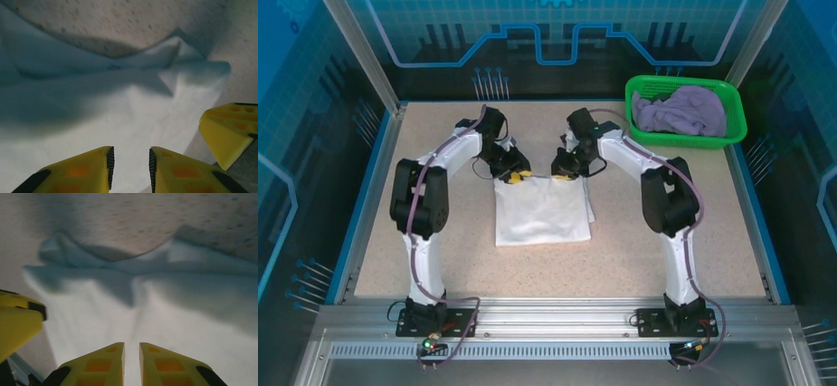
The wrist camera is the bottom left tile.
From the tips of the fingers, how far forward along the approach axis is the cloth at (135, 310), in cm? 4.1 centimetres
